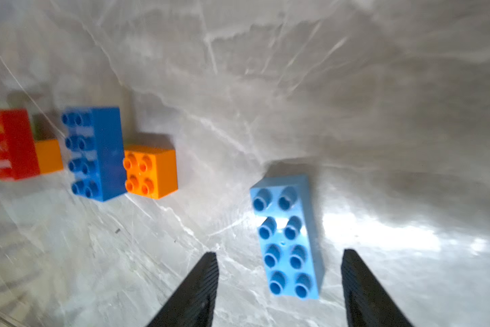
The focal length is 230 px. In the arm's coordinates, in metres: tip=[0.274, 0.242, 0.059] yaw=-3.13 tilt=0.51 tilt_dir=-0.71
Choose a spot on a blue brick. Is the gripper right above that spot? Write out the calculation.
Blue brick: pixel (94, 140)
Spot straight below the gripper: (299, 225)
Error right in the image ≈ -0.142 m
Error up in the image ≈ 0.039 m
Image right, in the arm's axes = (cos(yaw), sin(yaw)) = (cos(-3.13), sin(-3.13)) = (-1.000, -0.012)
Image up, in the arm's axes = (-sin(yaw), cos(yaw)) = (0.012, -1.000)
Move = error right · image right + error up · image up = -0.142 · (-1.000, -0.012) + 0.039 · (0.012, -1.000) = (0.142, -0.037) m
Target = tip + move = (0.274, 0.242) + (0.142, -0.037) = (0.416, 0.205) m
Length of the move = √(0.142² + (-0.037)²) = 0.147 m
Lined up (within 0.02 m)? 0.147 ≥ 0.02, so no
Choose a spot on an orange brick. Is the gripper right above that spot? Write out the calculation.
Orange brick: pixel (148, 164)
Spot straight below the gripper: (299, 225)
Error right in the image ≈ -0.113 m
Error up in the image ≈ 0.021 m
Image right, in the arm's axes = (cos(yaw), sin(yaw)) = (cos(-3.13), sin(-3.13)) = (-1.000, -0.012)
Image up, in the arm's axes = (-sin(yaw), cos(yaw)) = (0.012, -1.000)
Move = error right · image right + error up · image up = -0.113 · (-1.000, -0.012) + 0.021 · (0.012, -1.000) = (0.113, -0.020) m
Target = tip + move = (0.274, 0.242) + (0.113, -0.020) = (0.387, 0.222) m
Length of the move = √(0.113² + (-0.020)²) = 0.115 m
Lined up (within 0.02 m)? 0.115 ≥ 0.02, so no
